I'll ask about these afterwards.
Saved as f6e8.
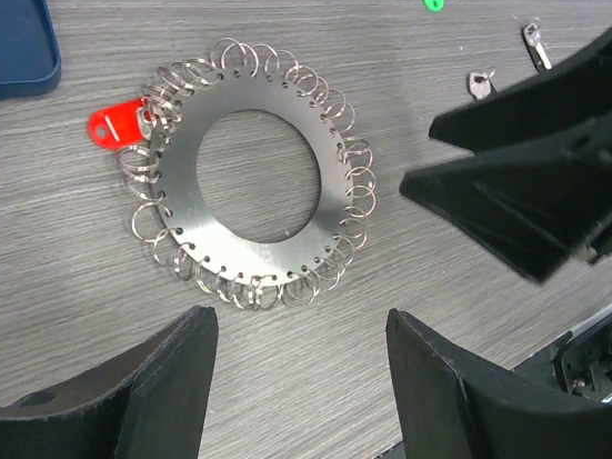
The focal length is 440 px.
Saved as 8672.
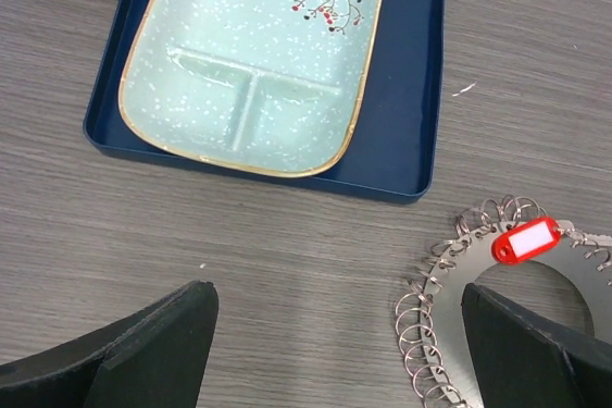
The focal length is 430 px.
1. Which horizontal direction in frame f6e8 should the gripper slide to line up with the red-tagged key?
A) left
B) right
A)
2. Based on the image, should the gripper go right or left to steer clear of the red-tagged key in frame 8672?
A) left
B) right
A)
